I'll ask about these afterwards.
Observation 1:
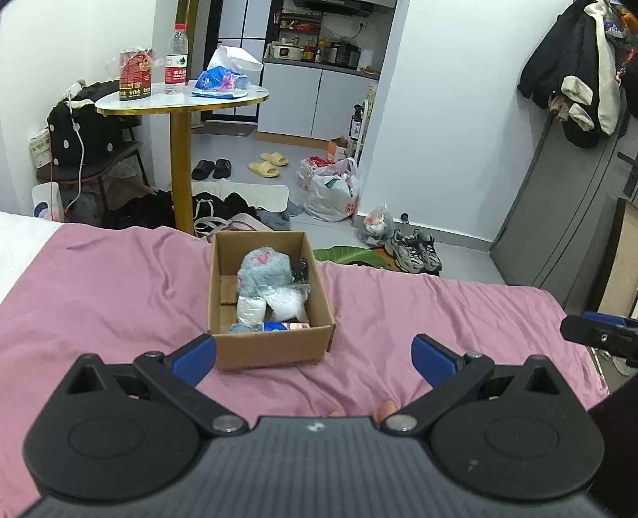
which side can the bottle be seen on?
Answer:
left
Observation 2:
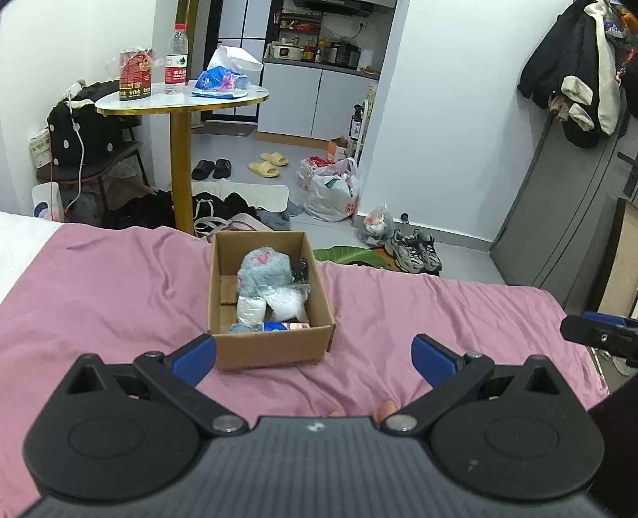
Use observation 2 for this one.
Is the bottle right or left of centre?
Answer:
left
